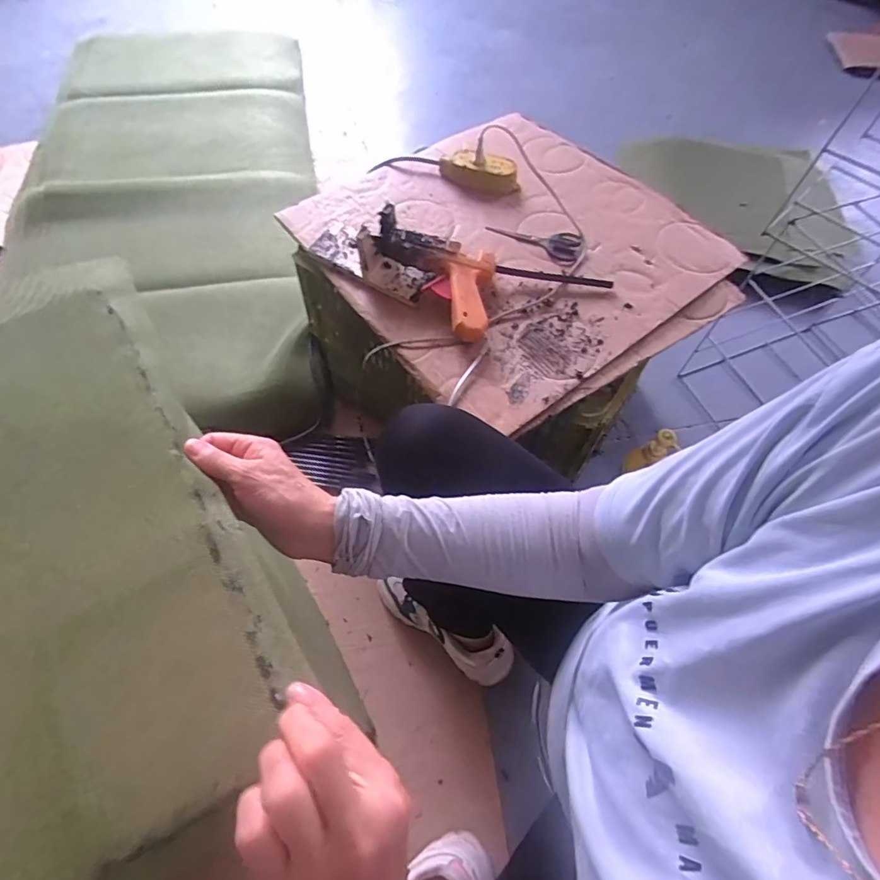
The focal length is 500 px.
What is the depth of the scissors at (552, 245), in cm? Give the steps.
Edges: (487, 227), (579, 257)
True size across the line of sight ≈ 15.6 cm
Size in the image = √((579 - 487)² + (257 - 227)²) = 97 px
Distance = focal length × true size / size in the image = 500 × 15.6 / 97 = 80.4 cm
